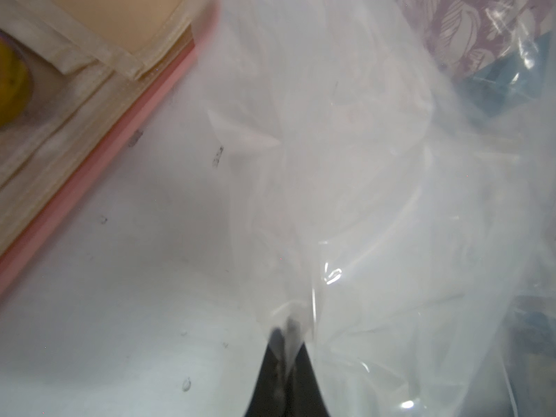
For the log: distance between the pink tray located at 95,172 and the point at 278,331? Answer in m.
0.098
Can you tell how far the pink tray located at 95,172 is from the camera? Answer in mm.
101
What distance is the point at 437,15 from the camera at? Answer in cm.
27.0
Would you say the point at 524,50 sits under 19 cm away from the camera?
No.
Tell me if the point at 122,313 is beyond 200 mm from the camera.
No.
